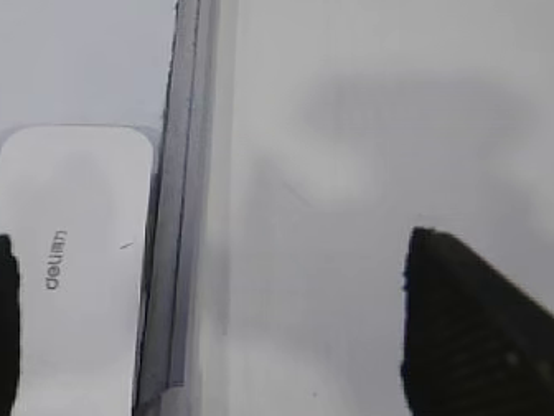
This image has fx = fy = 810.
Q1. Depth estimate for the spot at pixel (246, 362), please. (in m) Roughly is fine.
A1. Roughly 0.32 m.

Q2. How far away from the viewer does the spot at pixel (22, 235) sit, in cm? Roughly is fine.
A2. That's 29 cm.

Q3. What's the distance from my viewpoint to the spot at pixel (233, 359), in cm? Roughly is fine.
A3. About 32 cm from the camera.

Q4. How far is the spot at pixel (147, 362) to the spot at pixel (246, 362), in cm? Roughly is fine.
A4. It's about 4 cm.

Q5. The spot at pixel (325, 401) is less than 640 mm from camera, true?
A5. Yes

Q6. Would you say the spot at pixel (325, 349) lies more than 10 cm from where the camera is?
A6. Yes

